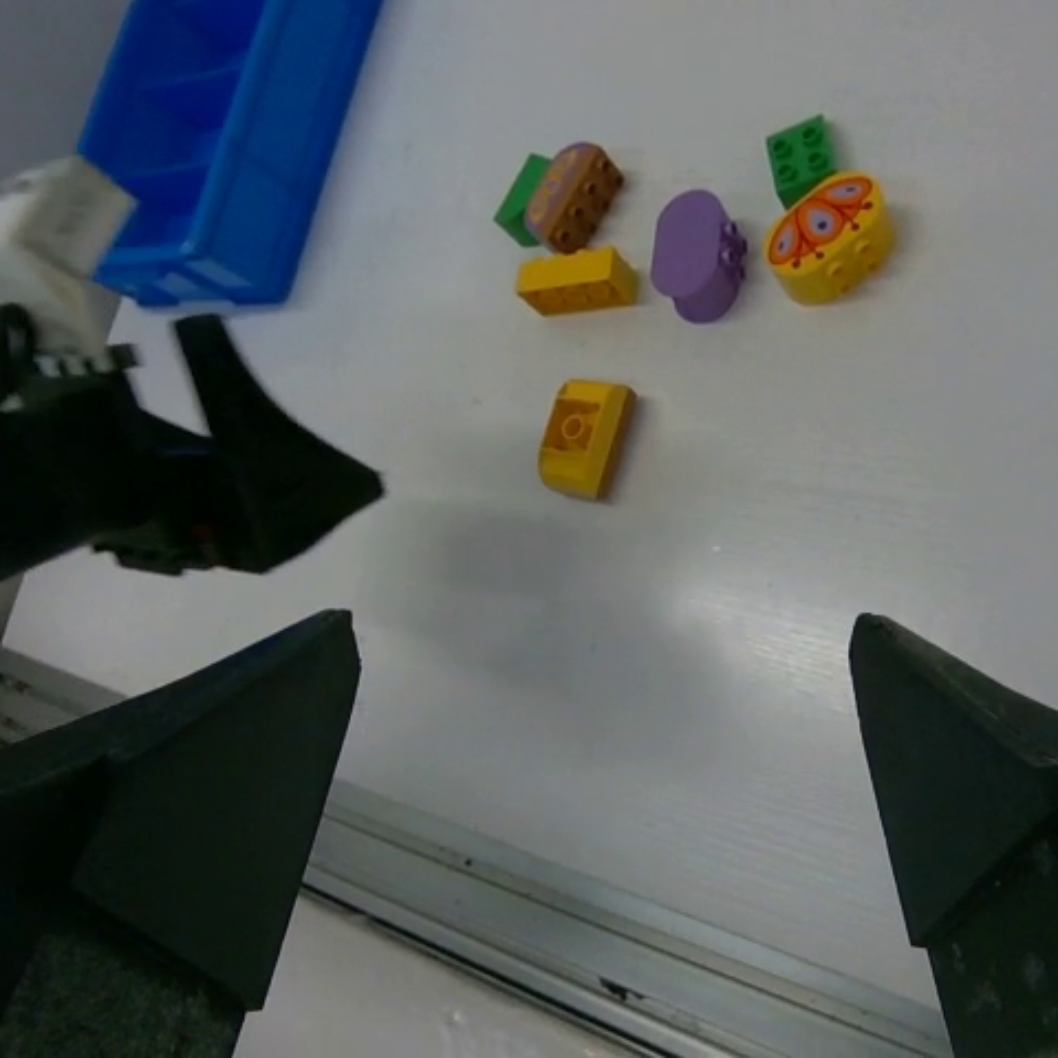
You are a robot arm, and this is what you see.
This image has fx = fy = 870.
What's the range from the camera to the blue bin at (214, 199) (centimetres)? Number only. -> 58.2
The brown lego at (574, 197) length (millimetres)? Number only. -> 64
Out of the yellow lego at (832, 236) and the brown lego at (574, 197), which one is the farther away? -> brown lego
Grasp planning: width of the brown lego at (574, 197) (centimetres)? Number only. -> 4.1
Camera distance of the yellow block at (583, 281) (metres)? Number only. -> 0.479
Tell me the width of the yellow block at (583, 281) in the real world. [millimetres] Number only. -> 33
